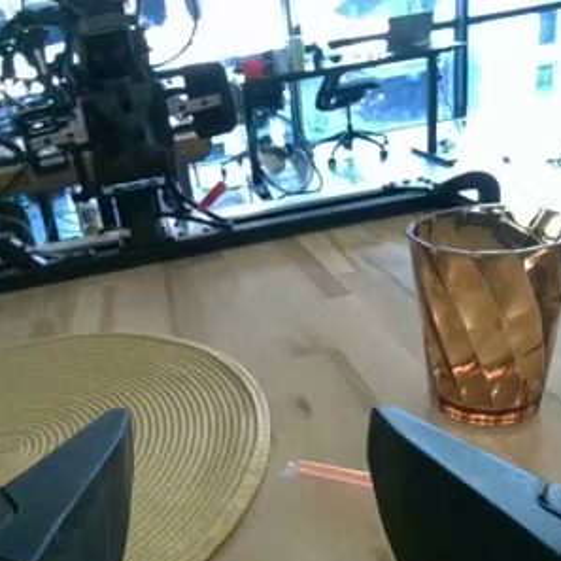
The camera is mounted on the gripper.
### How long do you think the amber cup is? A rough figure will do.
134 mm

